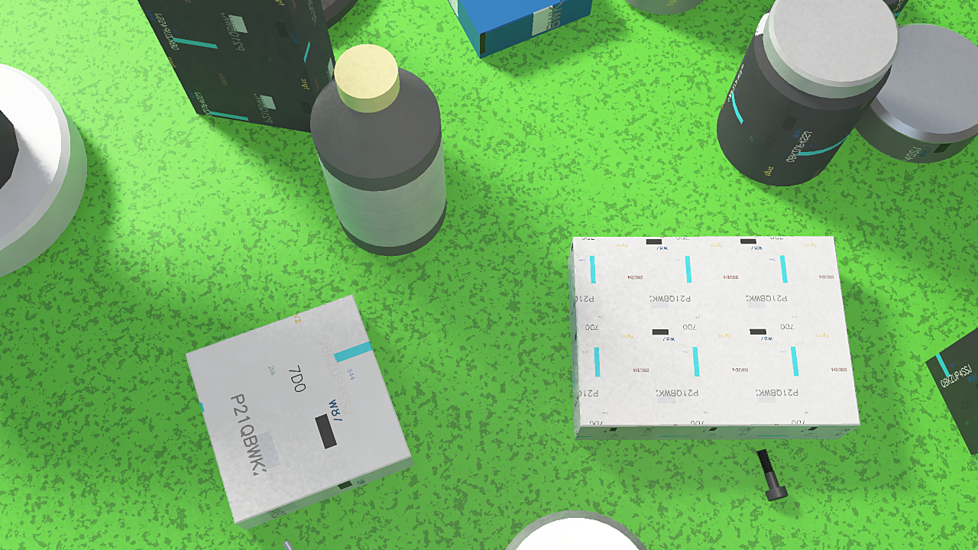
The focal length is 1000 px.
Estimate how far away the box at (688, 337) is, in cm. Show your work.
Physical size ≈ 15.1 cm
Endpoints: (571, 338), (847, 337)
Apparent size = √((847 - 571)² + (338 - 337)²) = 276 px
Depth = focal length · physical size / apparent size = 1000 · 15.1 / 276 = 54.7 cm
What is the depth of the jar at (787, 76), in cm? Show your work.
Physical size ≈ 7.1 cm
Endpoints: (743, 57), (865, 111)
Apparent size = √((865 - 743)² + (111 - 57)²) = 133 px
Depth = focal length · physical size / apparent size = 1000 · 7.1 / 133 = 53.4 cm
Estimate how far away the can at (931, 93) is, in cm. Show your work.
Physical size ≈ 8.7 cm
Endpoints: (903, 160), (958, 33)
Apparent size = √((958 - 903)² + (160 - 33)²) = 138 px
Depth = focal length · physical size / apparent size = 1000 · 8.7 / 138 = 63.0 cm
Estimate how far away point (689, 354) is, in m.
0.541
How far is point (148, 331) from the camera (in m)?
0.581
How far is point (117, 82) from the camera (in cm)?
64.1
